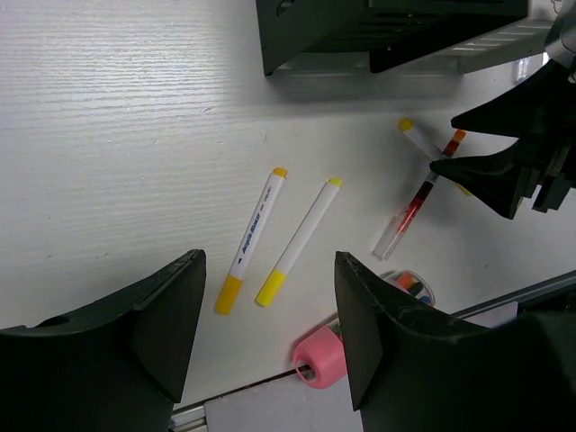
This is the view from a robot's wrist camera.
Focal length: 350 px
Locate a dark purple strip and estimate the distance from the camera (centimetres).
No dark purple strip in view, so I can't say.
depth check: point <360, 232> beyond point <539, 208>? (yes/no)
Yes
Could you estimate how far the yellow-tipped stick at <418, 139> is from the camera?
Its depth is about 33.5cm.
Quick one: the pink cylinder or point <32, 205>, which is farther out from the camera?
The pink cylinder is deeper.
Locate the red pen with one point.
<409, 216>
